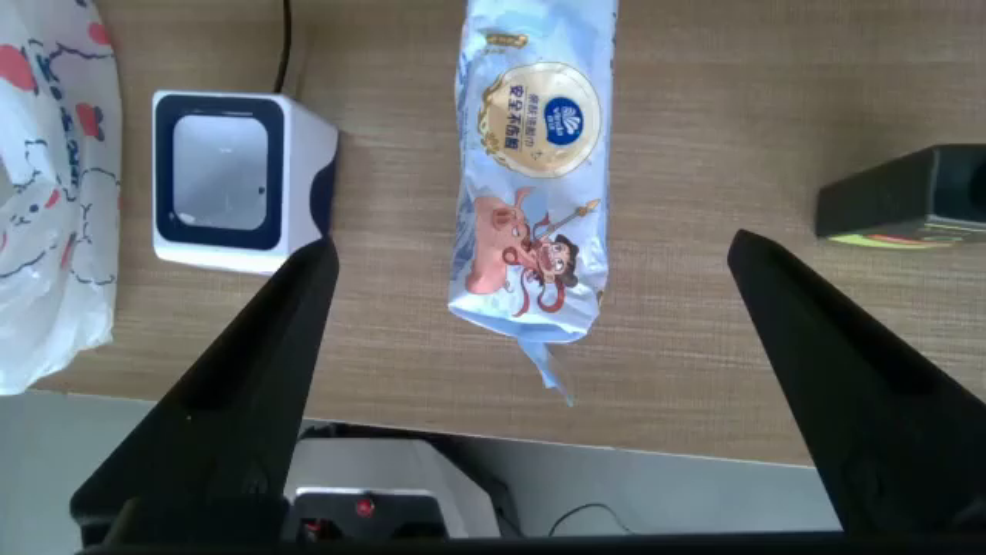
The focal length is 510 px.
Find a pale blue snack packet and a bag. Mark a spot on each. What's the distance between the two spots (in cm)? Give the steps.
Pale blue snack packet: at (535, 59), depth ≈ 25.8 cm
Bag: at (59, 90), depth ≈ 34.7 cm
Difference across the image ≈ 32.3 cm
Depth difference = 34.7 − 25.8 = 8.9 cm
Total distance = √(difference across the image² + depth difference²) = √(32.3² + 8.9²) = 33.5 cm
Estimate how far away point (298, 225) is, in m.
0.321
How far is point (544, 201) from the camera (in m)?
0.249
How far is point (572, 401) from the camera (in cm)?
33.5
